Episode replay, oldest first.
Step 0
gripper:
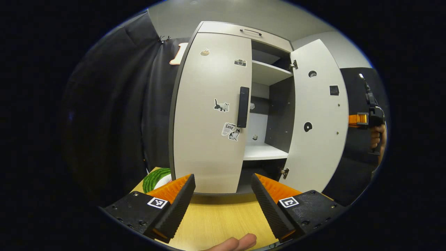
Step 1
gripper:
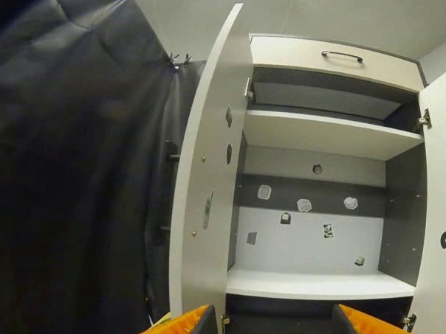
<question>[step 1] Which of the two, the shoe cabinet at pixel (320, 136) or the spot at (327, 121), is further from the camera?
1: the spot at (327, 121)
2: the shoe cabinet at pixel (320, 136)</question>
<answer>2</answer>
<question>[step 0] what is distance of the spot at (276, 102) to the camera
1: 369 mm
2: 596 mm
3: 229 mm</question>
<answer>2</answer>
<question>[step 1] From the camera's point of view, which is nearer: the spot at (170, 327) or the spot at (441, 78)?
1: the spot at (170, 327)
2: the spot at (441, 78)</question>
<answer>1</answer>
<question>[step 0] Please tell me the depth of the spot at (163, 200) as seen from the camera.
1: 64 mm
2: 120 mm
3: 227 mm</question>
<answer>1</answer>
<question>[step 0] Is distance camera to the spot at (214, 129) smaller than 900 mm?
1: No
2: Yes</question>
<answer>2</answer>
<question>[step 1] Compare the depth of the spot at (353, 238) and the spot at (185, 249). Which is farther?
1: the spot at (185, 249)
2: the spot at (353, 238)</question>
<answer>2</answer>
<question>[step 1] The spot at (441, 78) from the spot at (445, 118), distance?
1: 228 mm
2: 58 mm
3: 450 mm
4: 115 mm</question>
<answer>4</answer>
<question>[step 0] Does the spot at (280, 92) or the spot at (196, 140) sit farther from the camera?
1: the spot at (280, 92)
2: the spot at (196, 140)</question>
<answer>1</answer>
